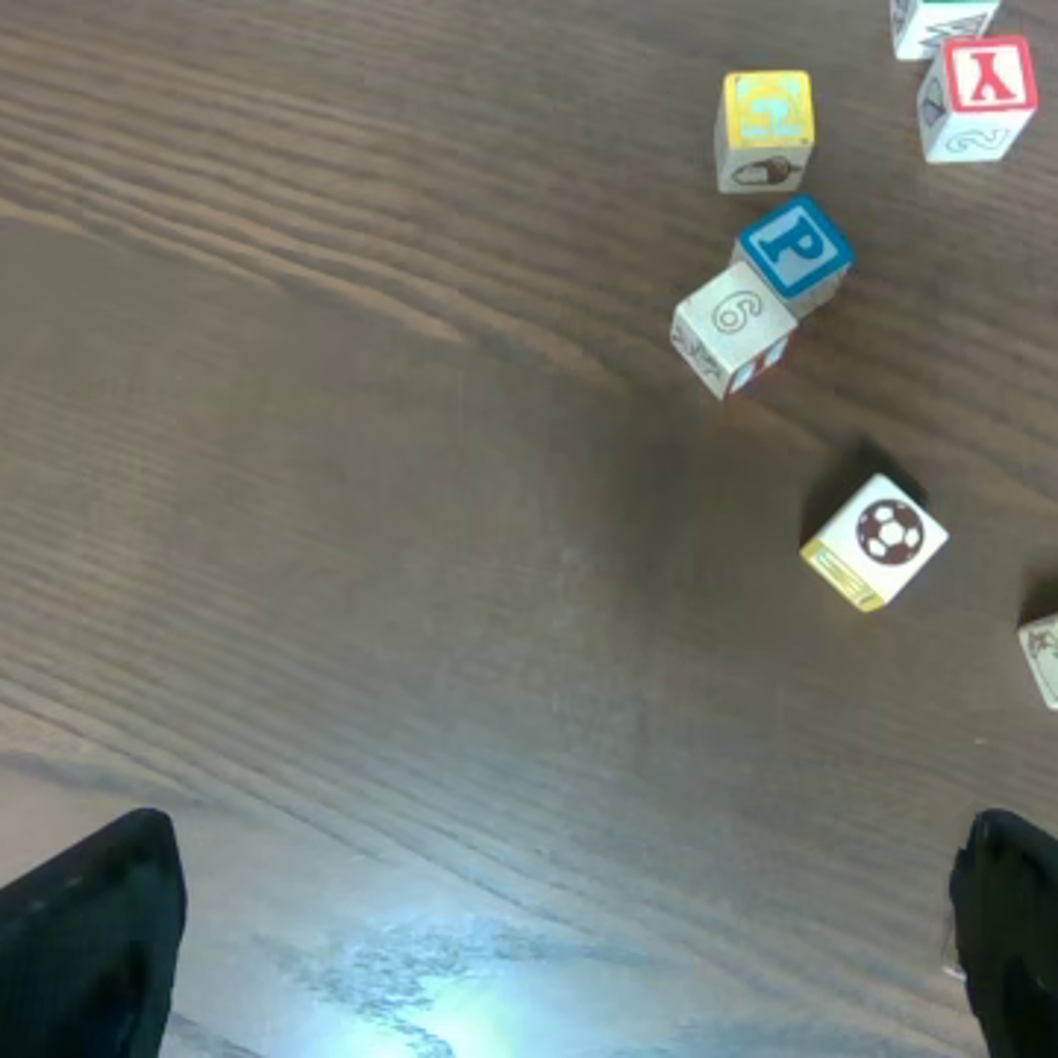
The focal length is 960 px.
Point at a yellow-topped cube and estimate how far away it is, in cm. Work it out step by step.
Pixel: (765, 116)
Edge pixels: (764, 72), (764, 189)
Size in the image = 189 - 72 = 117 px
Real size ≈ 4.0 cm
Depth = focal length * real size / size in the image = 960 * 4.0 / 117 = 32.8 cm
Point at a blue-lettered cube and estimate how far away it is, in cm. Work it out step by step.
Pixel: (797, 248)
Edge pixels: (763, 220), (835, 293)
Size in the image = sqrt((835 - 763)^2 + (293 - 220)^2) = 103 px
Real size ≈ 3.5 cm
Depth = focal length * real size / size in the image = 960 * 3.5 / 103 = 32.6 cm
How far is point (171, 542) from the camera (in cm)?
34.3
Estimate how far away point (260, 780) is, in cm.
32.5
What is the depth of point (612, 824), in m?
0.318
